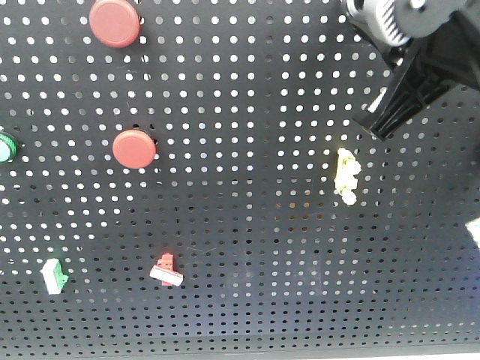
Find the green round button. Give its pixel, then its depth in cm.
(8, 148), 34.5 cm
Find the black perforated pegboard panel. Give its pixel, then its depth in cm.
(176, 175), 38.2 cm
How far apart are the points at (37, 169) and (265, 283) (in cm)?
28.4
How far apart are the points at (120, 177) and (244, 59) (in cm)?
17.1
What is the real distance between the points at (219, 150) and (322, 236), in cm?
15.8
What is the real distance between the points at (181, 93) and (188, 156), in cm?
6.3
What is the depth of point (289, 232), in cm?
41.9
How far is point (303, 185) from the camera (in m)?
0.395
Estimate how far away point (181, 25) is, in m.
0.320
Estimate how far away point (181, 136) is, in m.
0.362
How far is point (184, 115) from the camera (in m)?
0.354
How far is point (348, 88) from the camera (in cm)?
35.1
